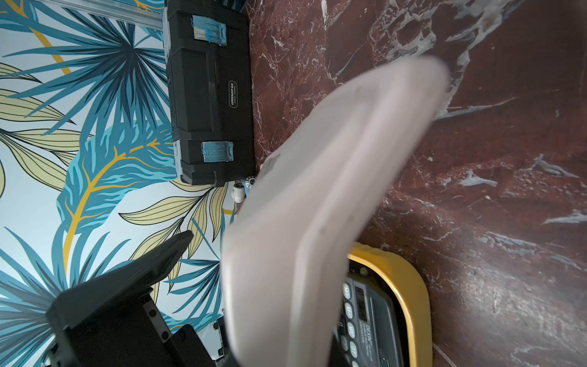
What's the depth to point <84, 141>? approximately 0.555 metres
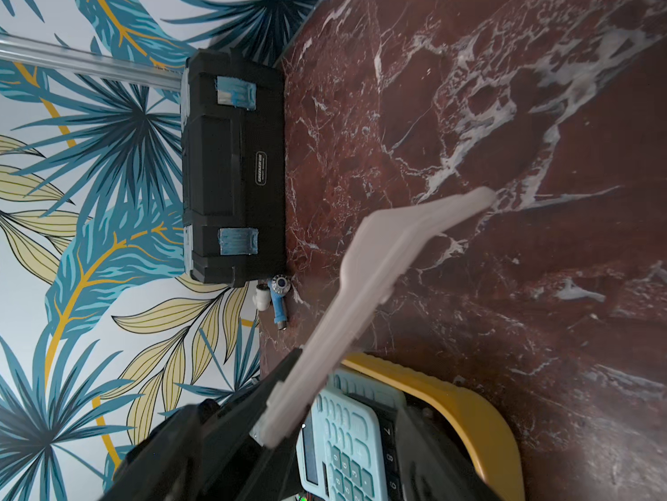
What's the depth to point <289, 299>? approximately 0.609 metres
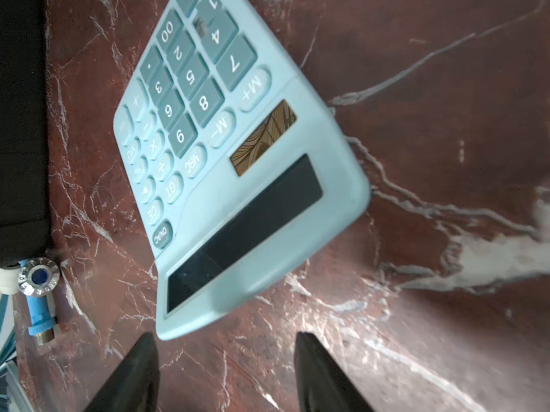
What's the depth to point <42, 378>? approximately 0.365 metres
